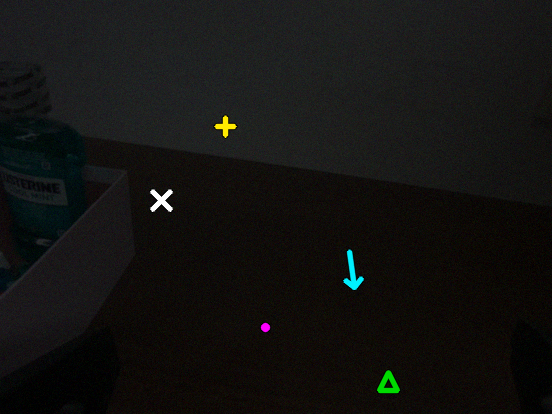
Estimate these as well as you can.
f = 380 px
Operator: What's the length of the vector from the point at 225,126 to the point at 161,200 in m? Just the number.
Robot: 0.180
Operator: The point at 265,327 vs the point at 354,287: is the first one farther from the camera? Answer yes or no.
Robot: no
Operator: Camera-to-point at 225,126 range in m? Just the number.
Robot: 0.610
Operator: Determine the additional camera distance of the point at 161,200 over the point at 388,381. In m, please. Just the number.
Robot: 0.204
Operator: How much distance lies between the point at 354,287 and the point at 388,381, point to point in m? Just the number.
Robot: 0.107
